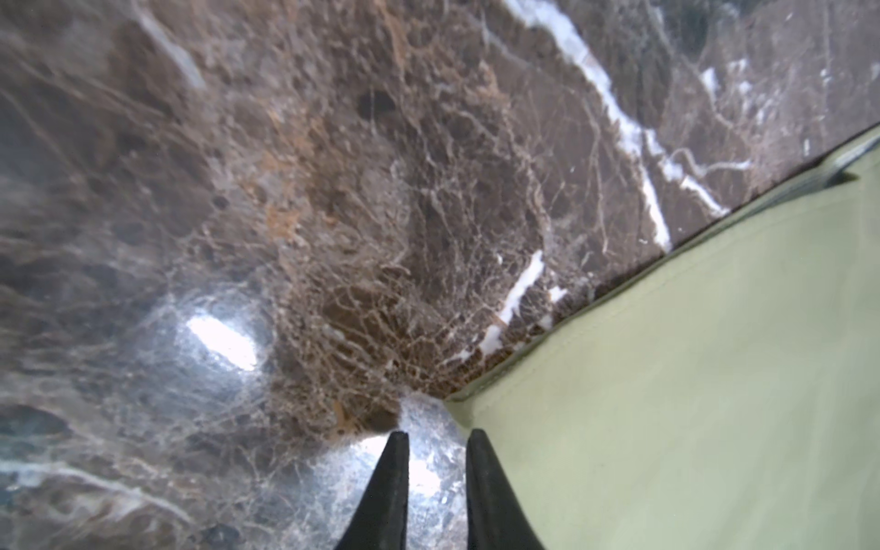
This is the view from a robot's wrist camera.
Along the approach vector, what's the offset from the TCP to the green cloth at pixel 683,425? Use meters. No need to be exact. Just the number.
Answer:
0.04
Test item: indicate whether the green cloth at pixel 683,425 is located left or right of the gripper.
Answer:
right
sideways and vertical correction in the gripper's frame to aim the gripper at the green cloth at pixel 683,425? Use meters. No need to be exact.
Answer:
0.12 to the right and 0.04 down
